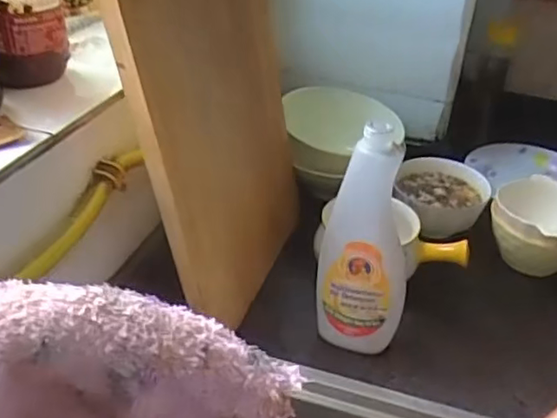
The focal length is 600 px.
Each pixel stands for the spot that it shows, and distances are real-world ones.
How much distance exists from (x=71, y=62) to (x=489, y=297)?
0.575m

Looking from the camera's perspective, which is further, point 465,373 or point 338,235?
point 465,373

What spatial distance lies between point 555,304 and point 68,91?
0.658 meters

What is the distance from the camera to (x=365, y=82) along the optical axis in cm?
129.4

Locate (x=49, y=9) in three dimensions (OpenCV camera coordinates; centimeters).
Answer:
(-20.8, -18.1, 55.5)

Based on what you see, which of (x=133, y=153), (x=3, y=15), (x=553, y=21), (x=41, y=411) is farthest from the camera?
(x=553, y=21)

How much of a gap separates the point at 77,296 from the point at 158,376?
0.136ft

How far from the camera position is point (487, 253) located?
2.608ft

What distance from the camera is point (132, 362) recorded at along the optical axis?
21.7cm

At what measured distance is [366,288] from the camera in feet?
1.993

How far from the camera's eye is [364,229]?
1.887ft

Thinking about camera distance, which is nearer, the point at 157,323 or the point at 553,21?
the point at 157,323

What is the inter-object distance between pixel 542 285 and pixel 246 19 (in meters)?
0.526

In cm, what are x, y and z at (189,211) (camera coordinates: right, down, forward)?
(-8.4, 0.2, 56.8)

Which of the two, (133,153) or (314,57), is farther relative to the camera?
(314,57)

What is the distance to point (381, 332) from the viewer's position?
63.3cm

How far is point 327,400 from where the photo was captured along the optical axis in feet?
1.977

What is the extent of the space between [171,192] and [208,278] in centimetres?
10.8

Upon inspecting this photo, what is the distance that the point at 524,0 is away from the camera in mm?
1102

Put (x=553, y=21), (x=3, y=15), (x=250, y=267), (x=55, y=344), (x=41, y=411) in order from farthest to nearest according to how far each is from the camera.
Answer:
1. (x=553, y=21)
2. (x=250, y=267)
3. (x=3, y=15)
4. (x=41, y=411)
5. (x=55, y=344)

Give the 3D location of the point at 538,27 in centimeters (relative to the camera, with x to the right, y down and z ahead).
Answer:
(50.1, -35.0, 112.4)

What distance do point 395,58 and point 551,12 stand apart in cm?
31.3

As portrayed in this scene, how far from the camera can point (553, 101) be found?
1166 millimetres
